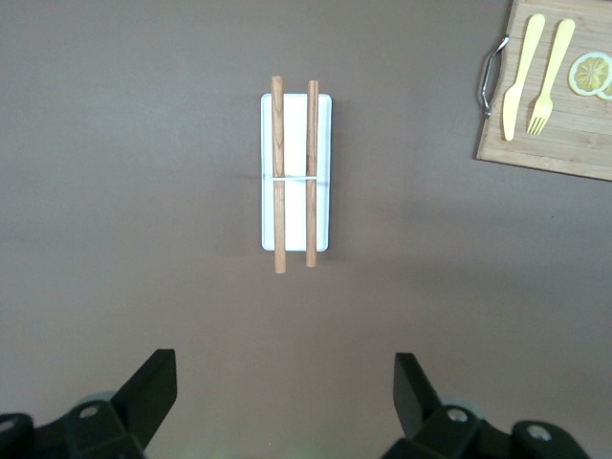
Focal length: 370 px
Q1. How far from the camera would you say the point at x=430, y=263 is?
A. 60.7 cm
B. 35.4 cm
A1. A

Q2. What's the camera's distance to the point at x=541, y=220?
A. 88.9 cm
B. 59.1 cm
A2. B

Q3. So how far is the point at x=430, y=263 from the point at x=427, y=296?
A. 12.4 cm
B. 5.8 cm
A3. B

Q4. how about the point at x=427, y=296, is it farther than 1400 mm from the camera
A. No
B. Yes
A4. A

